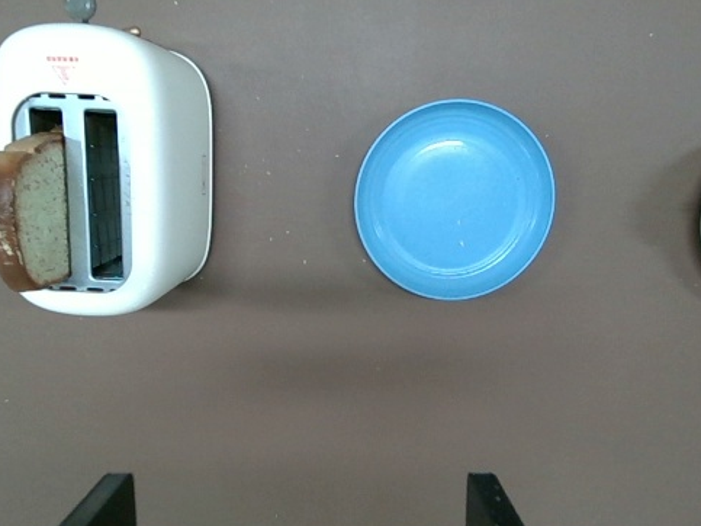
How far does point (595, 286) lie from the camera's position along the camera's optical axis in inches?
23.71

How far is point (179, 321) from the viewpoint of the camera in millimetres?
612

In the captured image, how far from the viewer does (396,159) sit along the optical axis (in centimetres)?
56.8

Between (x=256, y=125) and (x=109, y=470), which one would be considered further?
(x=109, y=470)

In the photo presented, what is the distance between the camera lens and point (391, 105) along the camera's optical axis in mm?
567

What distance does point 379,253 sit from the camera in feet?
1.899

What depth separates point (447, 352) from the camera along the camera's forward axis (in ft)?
2.024

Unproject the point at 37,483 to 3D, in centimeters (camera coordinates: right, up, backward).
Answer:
(-37.4, -26.2, -65.3)

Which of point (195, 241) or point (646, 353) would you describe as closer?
point (195, 241)

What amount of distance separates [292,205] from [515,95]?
9.86 inches

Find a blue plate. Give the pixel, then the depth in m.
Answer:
[453, 198], 0.578 m

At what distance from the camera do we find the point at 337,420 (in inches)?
24.95

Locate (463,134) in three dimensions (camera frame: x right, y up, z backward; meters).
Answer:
(0.112, 0.128, -0.564)

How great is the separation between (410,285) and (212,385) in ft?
0.815

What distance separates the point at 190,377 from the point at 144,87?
13.18 inches

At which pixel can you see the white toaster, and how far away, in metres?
(161, 151), 0.429 metres

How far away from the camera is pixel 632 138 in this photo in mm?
573

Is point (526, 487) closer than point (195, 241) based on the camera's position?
No

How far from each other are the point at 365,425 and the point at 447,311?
16.0 centimetres
